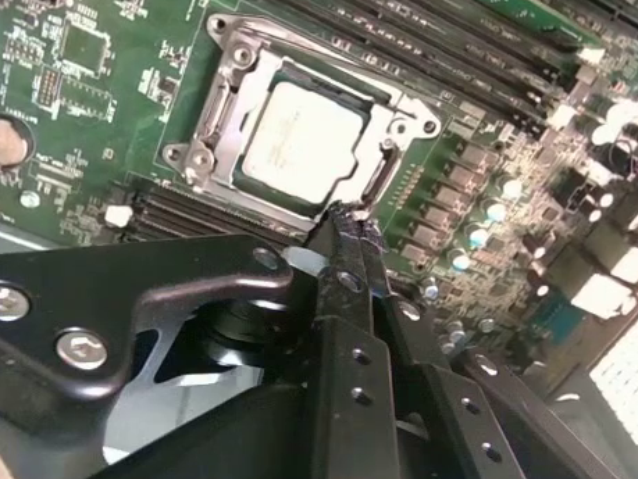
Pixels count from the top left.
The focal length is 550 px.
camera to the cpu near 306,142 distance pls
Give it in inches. 9.0 inches.
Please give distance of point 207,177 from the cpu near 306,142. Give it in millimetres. 46 millimetres.
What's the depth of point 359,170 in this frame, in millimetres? 236 millimetres.
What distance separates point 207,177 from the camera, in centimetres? 24.0 centimetres.
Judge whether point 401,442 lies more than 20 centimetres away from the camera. No.
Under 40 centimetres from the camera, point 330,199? Yes.
